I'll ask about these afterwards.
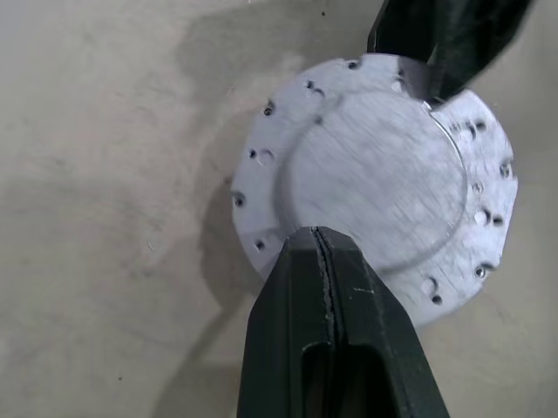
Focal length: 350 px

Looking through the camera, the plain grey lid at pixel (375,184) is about 10.8 centimeters away.
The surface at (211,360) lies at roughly 13.2 centimeters from the camera.
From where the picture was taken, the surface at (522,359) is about 12.9 centimeters away.
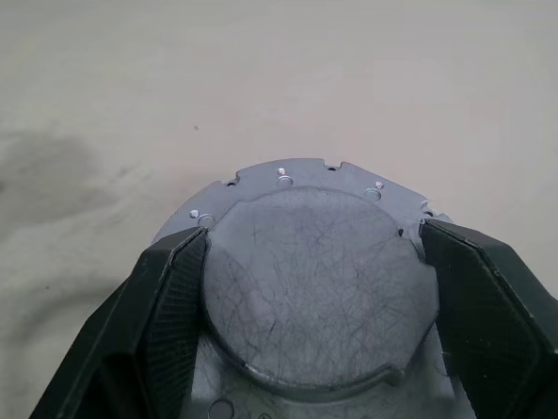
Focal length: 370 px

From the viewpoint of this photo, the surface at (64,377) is 5.7 centimeters away.
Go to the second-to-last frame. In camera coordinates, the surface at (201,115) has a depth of 16.2 centimeters.
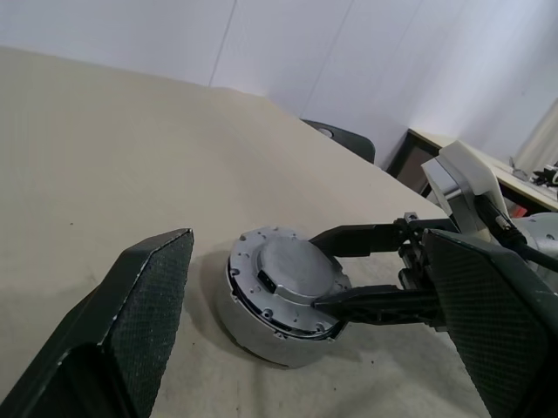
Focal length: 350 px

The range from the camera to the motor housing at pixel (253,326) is 19.8 centimeters.
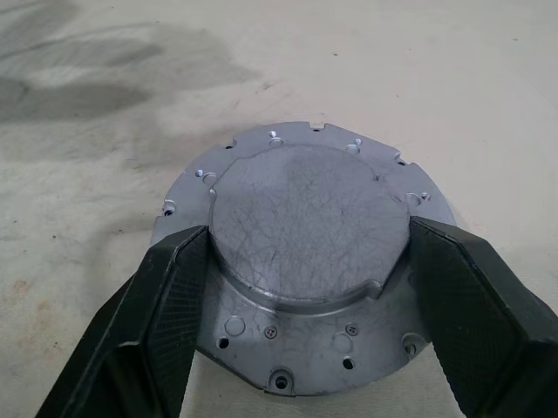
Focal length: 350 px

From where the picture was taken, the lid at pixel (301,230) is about 9.7 centimeters away.
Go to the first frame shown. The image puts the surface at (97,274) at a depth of 14.5 centimeters.
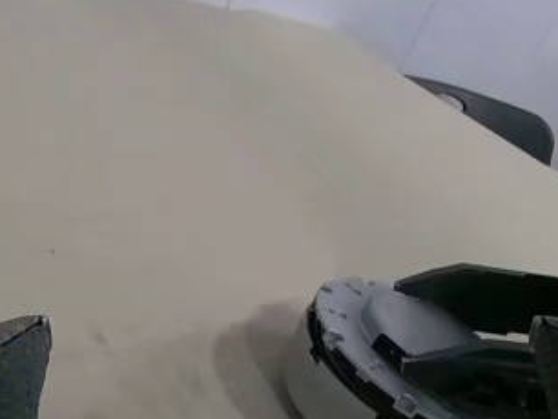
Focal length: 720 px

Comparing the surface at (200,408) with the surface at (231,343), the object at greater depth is the surface at (231,343).
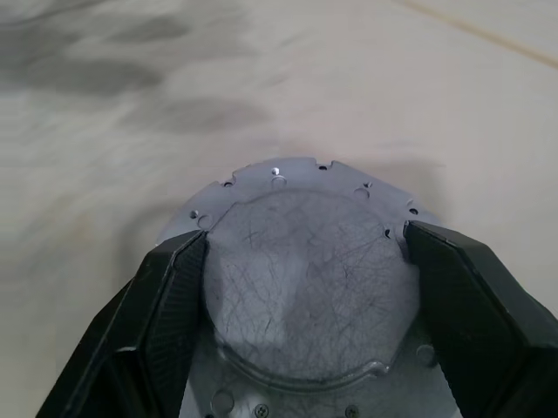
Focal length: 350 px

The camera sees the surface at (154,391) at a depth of 6.2 centimeters.
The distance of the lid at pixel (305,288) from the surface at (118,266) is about 8.6 centimeters.
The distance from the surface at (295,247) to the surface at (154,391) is 5.0 centimeters.
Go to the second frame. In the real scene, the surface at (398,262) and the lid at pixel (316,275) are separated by 2.1 centimeters, point to point.
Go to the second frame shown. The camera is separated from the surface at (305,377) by 7.7 centimeters.
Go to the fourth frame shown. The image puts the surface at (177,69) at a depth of 20.6 centimeters.
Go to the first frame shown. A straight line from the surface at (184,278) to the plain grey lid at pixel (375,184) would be 8.6 centimeters long.
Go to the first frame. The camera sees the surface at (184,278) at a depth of 14.3 centimeters.
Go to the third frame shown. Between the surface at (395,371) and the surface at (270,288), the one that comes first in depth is the surface at (270,288).
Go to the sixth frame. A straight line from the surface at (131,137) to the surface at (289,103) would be 8.6 centimeters long.
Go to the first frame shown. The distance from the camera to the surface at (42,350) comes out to 13.6 centimeters.
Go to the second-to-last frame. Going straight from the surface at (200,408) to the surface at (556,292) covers 15.2 centimeters.
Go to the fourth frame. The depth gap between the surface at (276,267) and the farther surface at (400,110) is 8.5 centimeters.
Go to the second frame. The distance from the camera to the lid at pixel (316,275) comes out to 9.2 centimeters.
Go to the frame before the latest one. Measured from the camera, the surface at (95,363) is 25.4 centimeters away.
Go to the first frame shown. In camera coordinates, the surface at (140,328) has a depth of 13.7 centimeters.
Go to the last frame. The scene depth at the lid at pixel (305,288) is 8.9 centimeters.
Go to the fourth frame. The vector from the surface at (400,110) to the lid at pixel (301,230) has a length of 11.2 centimeters.
